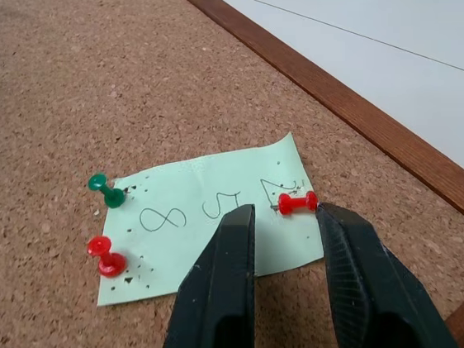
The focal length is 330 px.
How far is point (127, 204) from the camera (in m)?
0.116
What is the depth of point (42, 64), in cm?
17.2
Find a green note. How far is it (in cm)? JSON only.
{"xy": [210, 219], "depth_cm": 11.4}
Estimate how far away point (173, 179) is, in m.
0.124
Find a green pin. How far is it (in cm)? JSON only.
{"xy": [105, 191], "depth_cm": 11.1}
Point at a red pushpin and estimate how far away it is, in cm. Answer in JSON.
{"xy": [106, 255], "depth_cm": 9.2}
